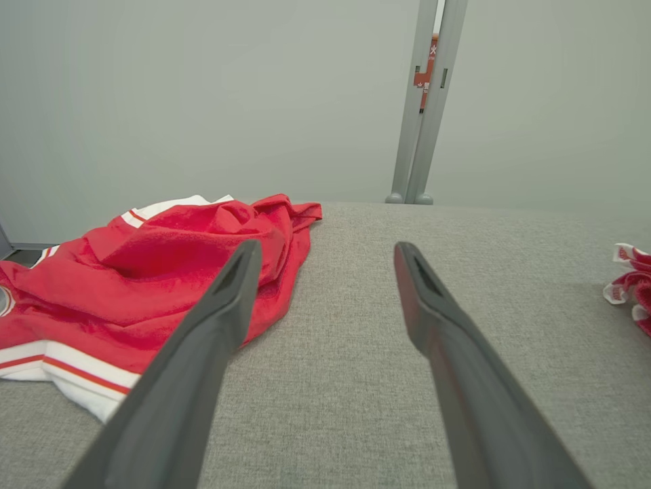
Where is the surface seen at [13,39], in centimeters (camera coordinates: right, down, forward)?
(-57.5, -37.8, 54.9)

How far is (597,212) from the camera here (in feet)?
2.544

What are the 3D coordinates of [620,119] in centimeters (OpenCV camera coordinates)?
(59.4, -25.2, 65.5)

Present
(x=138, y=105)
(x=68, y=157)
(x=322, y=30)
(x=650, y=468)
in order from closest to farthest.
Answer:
1. (x=650, y=468)
2. (x=322, y=30)
3. (x=138, y=105)
4. (x=68, y=157)

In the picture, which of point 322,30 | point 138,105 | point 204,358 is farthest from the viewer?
point 138,105

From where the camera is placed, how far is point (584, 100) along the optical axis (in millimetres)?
635

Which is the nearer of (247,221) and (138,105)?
(247,221)

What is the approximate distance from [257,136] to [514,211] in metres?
0.485

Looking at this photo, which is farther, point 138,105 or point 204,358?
point 138,105

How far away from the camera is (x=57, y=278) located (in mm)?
235

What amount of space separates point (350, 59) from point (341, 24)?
2.30 inches

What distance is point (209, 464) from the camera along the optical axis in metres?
0.169

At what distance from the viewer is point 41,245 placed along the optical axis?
795 mm

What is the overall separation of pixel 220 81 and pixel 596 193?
0.844m

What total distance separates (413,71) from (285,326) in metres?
0.565

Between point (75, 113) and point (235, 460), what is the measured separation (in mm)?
747

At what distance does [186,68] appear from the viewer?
59.4 cm

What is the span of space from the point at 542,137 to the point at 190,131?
28.30 inches

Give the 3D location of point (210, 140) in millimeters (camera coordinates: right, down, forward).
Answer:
(-236, -214, 669)

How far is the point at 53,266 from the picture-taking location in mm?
244

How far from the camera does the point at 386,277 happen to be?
29.0 centimetres

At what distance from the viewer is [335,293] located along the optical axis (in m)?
0.270
